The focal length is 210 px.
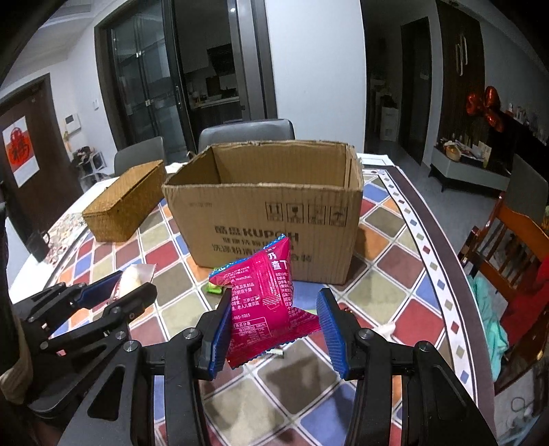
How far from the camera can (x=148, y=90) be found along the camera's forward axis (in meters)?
1.21

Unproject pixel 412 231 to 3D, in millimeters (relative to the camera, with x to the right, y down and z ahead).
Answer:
(254, -10, 340)

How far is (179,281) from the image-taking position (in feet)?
1.01

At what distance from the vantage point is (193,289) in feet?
0.97

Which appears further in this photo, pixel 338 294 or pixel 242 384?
pixel 338 294

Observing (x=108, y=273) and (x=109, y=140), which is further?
(x=109, y=140)

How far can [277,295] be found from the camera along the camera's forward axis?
0.10 meters

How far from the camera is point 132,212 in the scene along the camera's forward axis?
41.6 cm

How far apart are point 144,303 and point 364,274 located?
276 millimetres

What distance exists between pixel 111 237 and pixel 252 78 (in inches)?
55.15

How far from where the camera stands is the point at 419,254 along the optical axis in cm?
30.0

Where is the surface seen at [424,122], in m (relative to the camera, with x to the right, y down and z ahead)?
(1.874, -1.446, 1.927)

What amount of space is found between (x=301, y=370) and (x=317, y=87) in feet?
4.63

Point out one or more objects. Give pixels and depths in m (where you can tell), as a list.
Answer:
- green candy (214, 290)
- pink snack bag (266, 302): 0.102 m
- box (262, 219): 0.225 m

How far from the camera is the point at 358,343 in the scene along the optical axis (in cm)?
7.0

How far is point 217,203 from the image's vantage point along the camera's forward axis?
0.733ft

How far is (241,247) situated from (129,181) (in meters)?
0.42

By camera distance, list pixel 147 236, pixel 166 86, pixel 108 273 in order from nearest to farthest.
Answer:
pixel 108 273
pixel 147 236
pixel 166 86
